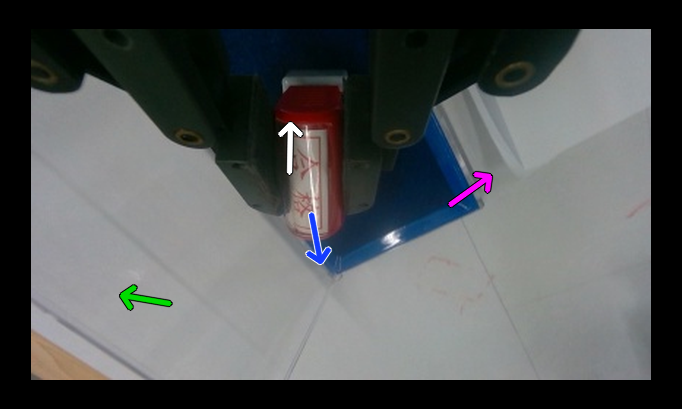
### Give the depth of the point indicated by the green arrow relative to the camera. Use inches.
8.3 inches

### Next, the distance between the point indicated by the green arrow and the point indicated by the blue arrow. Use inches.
5.8 inches

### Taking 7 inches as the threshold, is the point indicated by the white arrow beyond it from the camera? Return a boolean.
false

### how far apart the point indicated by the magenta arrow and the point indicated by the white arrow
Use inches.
4.6 inches

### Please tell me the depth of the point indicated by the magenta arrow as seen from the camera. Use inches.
6.3 inches

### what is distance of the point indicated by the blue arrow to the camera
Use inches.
6.5 inches

